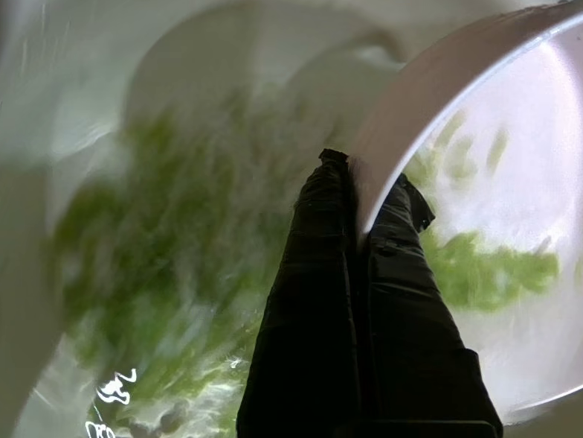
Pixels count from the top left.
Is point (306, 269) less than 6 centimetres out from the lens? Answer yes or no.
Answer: no
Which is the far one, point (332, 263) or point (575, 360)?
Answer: Point (575, 360), by depth.
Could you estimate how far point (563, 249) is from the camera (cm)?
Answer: I'd estimate 18.3 centimetres.
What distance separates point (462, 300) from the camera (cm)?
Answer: 18.5 centimetres, roughly.
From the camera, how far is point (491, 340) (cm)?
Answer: The depth is 18.4 centimetres.
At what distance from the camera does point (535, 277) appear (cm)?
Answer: The camera is 18.5 centimetres from point (535, 277).
